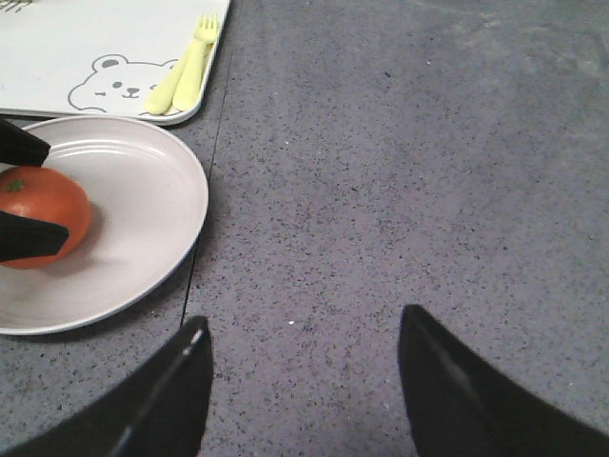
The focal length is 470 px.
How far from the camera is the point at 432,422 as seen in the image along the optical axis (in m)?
0.091

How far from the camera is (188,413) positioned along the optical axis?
9.1 centimetres

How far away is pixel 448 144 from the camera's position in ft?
1.438

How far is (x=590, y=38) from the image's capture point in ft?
1.862

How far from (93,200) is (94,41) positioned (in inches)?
8.95

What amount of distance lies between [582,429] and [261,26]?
553 mm

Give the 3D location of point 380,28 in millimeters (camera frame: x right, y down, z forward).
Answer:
(94, -225, 561)

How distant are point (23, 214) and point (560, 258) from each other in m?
0.379

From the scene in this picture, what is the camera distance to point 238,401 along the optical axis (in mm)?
283

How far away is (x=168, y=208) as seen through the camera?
0.369m

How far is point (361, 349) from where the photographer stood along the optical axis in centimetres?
30.7

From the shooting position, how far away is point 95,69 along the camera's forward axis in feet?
1.568

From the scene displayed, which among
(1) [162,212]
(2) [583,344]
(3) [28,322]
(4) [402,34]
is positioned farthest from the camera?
(4) [402,34]

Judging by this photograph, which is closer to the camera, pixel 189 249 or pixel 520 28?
pixel 189 249

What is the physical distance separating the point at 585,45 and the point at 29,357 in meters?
0.640

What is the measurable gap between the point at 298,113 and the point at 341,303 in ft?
0.682

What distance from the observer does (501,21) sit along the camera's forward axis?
0.582 m

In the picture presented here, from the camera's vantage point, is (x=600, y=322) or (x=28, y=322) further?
(x=600, y=322)

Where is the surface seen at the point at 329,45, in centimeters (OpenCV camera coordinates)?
(3.2, -19.5, 53.2)

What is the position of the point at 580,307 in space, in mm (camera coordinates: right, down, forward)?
(198, 64, 335)

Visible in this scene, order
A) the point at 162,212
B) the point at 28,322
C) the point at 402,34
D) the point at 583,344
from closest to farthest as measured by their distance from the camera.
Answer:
the point at 28,322
the point at 583,344
the point at 162,212
the point at 402,34

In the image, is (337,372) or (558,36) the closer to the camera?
(337,372)

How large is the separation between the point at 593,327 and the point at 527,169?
152mm
